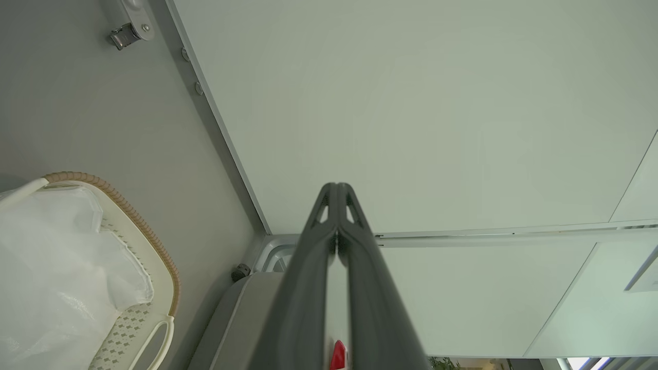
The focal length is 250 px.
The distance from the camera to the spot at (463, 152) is 68cm.
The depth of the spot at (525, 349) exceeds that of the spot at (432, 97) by 66cm.
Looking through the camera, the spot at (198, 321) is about 67cm away.
